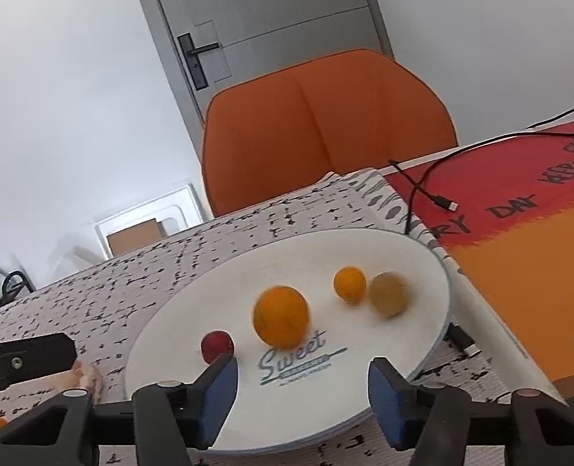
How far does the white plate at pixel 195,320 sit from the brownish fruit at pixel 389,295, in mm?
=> 141
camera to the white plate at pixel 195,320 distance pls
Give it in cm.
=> 30.7
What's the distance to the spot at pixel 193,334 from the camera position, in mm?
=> 300
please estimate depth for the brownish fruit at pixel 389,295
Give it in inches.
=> 10.0
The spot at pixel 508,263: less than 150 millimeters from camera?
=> Nope
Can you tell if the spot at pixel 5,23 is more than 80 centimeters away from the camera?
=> Yep
